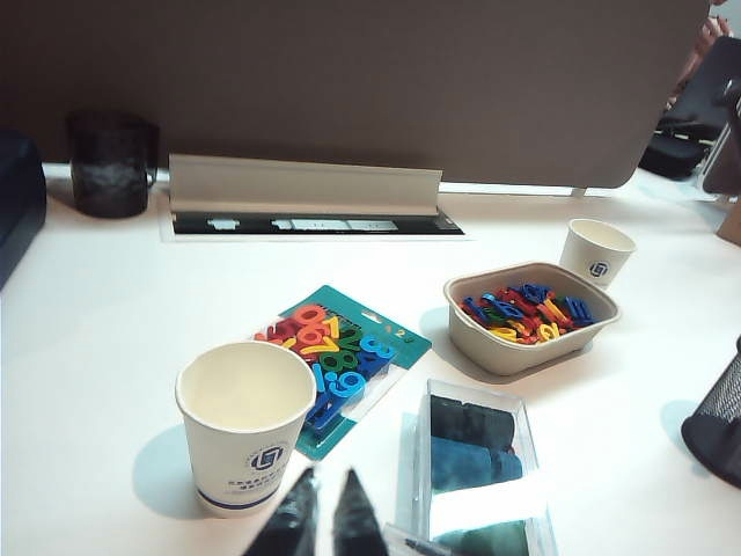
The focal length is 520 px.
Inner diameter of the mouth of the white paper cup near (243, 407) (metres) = 0.066 meters
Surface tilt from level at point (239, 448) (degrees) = 83 deg
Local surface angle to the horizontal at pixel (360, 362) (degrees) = 6 deg
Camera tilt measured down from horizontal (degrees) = 31 deg
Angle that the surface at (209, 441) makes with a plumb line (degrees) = 8 deg
